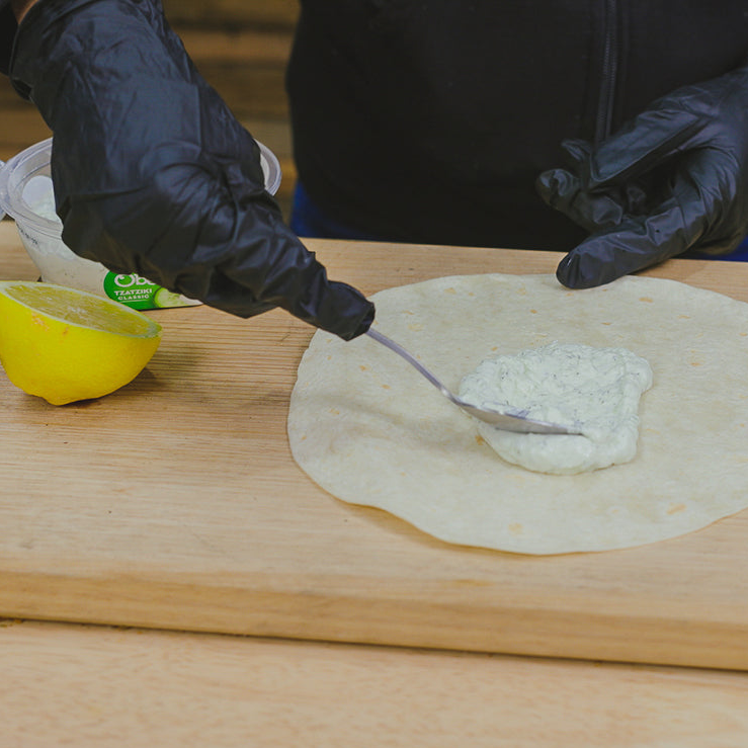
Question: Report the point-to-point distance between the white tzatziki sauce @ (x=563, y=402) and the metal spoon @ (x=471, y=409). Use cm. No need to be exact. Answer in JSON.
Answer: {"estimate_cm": 5}

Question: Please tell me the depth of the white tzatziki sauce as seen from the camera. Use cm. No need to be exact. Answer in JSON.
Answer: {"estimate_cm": 66}

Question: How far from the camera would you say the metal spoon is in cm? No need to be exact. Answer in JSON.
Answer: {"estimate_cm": 64}

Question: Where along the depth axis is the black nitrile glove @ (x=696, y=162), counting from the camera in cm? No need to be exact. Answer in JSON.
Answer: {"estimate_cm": 78}

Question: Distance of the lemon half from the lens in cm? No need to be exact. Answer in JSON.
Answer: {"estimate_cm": 64}

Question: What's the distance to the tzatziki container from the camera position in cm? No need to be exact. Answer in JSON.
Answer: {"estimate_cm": 72}

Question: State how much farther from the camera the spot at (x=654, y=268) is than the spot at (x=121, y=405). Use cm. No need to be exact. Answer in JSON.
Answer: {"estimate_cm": 11}

